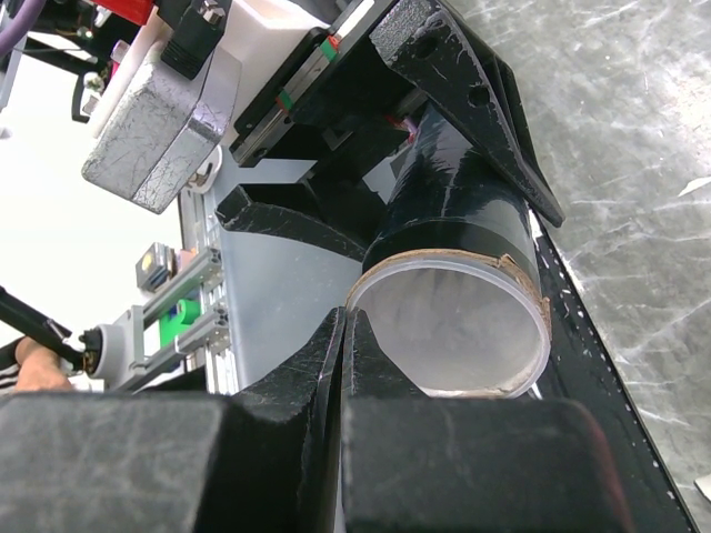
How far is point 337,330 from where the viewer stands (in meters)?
0.12

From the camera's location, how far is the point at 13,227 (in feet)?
6.74

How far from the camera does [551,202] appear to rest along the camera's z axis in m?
0.19

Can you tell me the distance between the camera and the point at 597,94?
402mm

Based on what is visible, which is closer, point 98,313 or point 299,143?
point 299,143

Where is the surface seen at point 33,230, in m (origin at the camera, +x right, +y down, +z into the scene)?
(-1.612, -0.167, 2.106)

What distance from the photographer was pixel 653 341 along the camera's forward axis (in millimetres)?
336

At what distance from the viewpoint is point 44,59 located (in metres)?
1.10

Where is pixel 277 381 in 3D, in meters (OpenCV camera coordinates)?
(-0.017, 0.022, 0.084)

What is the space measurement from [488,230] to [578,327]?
0.921ft

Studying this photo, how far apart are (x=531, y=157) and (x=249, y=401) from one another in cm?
17.4

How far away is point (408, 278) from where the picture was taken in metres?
0.15

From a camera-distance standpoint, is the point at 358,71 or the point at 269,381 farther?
the point at 358,71

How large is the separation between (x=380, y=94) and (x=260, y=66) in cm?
5.6

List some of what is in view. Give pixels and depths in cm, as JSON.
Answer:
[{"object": "tube", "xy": [461, 222], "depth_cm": 14.2}]

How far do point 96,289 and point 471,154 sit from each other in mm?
2483

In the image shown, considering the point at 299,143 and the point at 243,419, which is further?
the point at 299,143

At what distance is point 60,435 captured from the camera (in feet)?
0.10
